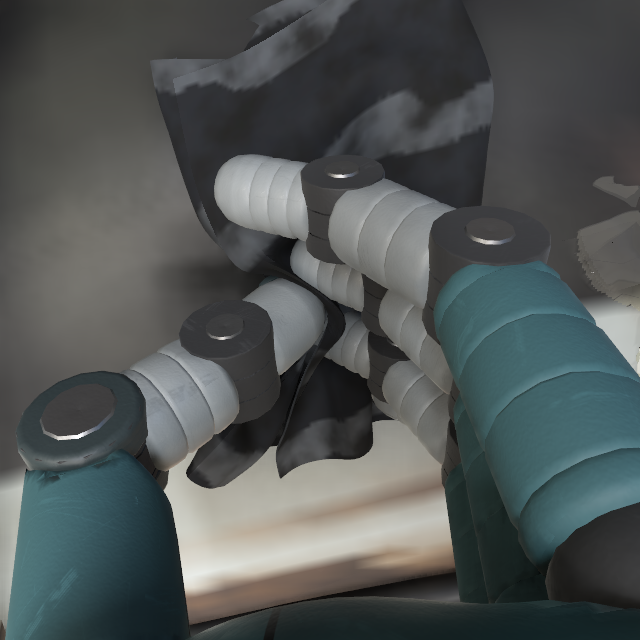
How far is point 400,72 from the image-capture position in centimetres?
12.7

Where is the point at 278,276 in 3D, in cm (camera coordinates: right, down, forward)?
(-1.0, -1.1, 13.0)

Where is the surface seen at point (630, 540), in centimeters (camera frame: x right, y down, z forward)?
(2.5, 1.8, 4.3)

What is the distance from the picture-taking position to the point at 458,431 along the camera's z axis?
0.090m

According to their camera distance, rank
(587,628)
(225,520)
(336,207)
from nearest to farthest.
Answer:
1. (587,628)
2. (336,207)
3. (225,520)

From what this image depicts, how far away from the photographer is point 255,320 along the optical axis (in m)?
0.120

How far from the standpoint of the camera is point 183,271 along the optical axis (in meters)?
0.150

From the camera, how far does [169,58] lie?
14.1 cm

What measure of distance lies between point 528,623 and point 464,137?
11.7 centimetres

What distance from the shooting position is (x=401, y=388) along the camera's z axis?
0.124 meters

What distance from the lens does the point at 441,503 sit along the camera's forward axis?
0.191 m

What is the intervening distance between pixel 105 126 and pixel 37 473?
9.3 centimetres

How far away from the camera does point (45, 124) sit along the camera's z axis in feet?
0.474

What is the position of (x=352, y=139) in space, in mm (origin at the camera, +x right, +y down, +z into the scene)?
(8, -44, 131)

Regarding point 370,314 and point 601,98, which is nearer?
point 370,314

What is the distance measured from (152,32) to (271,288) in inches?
3.04

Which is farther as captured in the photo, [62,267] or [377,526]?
[377,526]

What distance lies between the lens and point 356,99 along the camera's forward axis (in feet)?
0.414

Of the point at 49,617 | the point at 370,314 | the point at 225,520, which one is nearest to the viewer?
the point at 49,617

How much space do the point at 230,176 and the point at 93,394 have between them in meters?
0.050

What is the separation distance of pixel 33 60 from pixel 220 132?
6.5 centimetres

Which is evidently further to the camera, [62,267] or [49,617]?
[62,267]

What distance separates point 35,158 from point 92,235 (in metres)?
0.025
